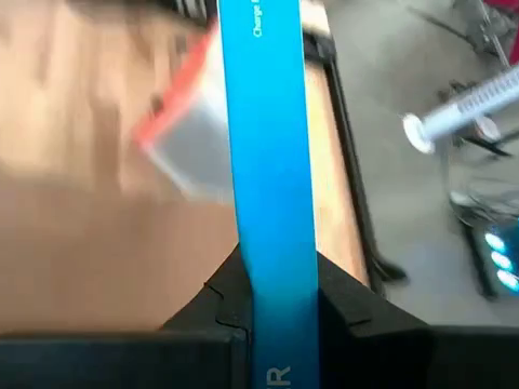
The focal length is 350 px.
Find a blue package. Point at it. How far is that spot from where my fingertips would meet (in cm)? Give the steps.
Where the fingertips would meet: pixel (273, 255), depth ≈ 10.9 cm
Blue package: pixel (267, 141), depth ≈ 7.5 cm
Forward = object depth - fingertip depth = 7.5 - 10.9 = -3.4 cm
Right of the fingertips ≈ -0.5 cm
Down from the fingertips ≈ -3.0 cm
Total distance = sqrt(forward^2 + right^2 + down^2) = sqrt((-3.4)^2 + (-0.5)^2 + (-3.0)^2) = 4.6 cm
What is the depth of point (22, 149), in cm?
39.1
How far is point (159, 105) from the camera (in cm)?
50.1
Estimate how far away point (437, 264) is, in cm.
215.0
